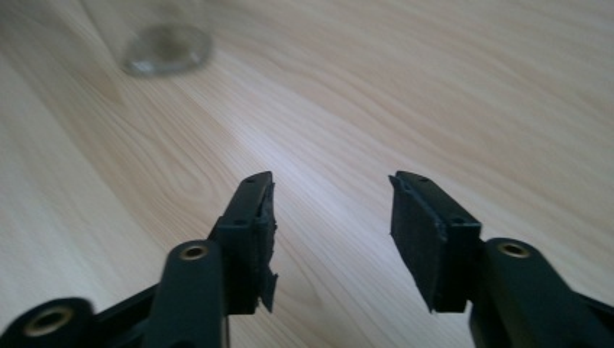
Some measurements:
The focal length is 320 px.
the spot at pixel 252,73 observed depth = 24.7 cm
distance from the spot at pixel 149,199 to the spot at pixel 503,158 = 21.6 cm
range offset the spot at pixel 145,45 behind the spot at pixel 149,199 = 5.1 cm
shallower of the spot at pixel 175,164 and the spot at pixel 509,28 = the spot at pixel 175,164
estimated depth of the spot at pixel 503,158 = 19.7 cm
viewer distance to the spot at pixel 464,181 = 18.7 cm
